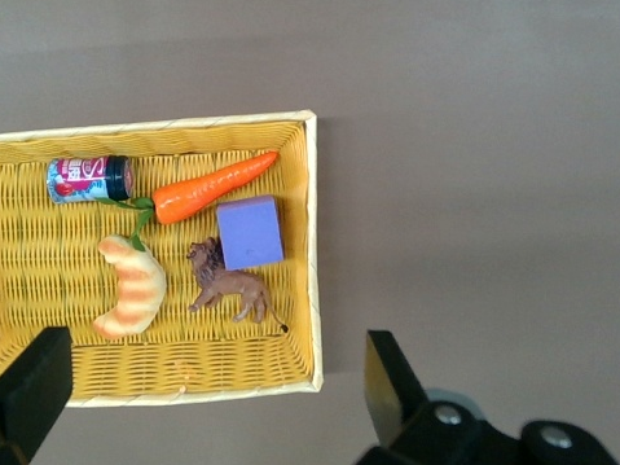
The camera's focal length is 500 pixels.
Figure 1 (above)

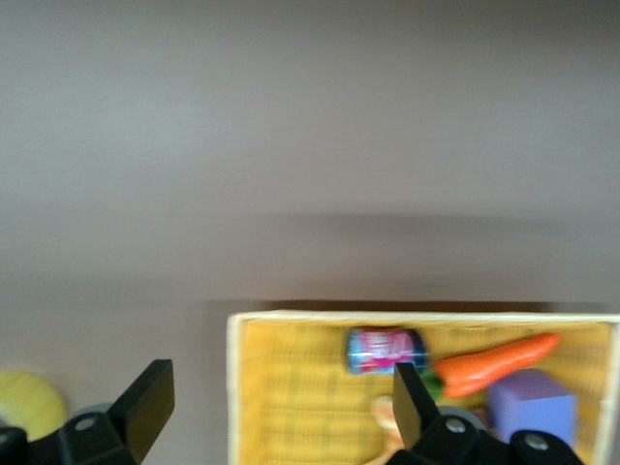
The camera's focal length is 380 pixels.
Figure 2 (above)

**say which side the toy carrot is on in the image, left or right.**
right

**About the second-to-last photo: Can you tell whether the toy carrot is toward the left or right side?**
left

